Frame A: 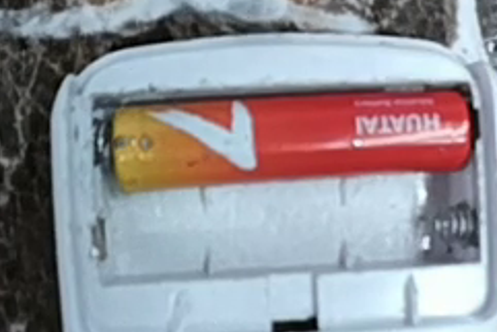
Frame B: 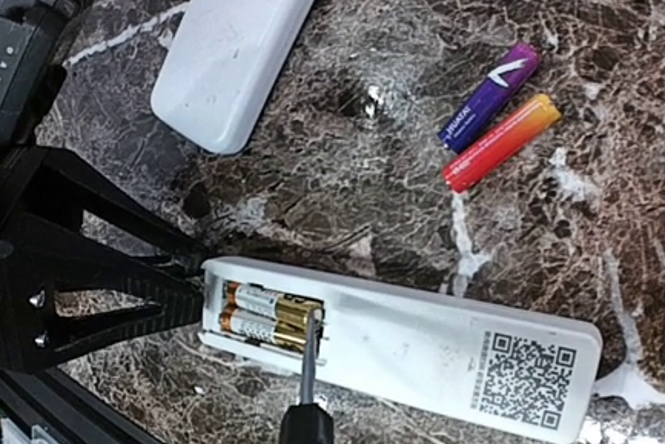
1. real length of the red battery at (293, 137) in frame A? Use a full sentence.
The actual length of the red battery at (293, 137) in frame A is close to 1.7 inches.
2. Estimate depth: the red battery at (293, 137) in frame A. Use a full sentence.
The range from the camera to the red battery at (293, 137) in frame A is 3.2 inches.
